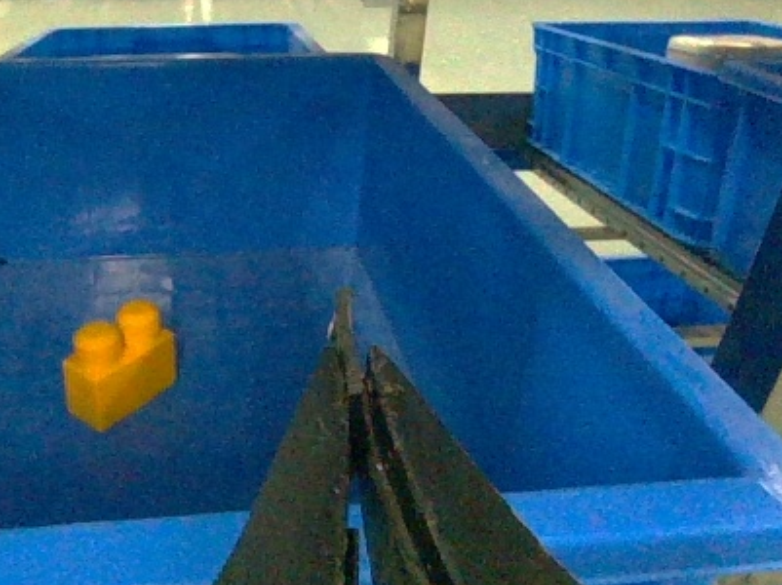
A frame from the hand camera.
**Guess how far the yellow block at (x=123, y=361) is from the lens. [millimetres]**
Around 468mm.

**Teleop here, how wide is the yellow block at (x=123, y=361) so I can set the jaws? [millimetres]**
Maybe 72mm.

